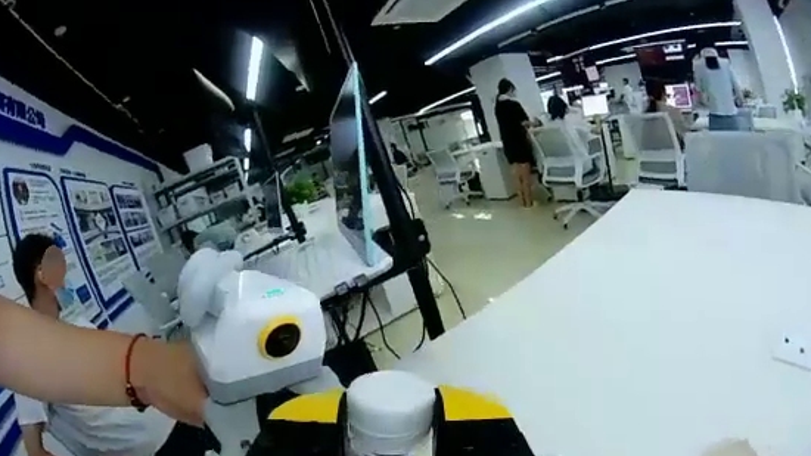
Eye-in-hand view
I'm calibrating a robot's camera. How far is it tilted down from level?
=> 13 degrees
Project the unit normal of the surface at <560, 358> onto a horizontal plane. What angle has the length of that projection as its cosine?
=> 90 degrees
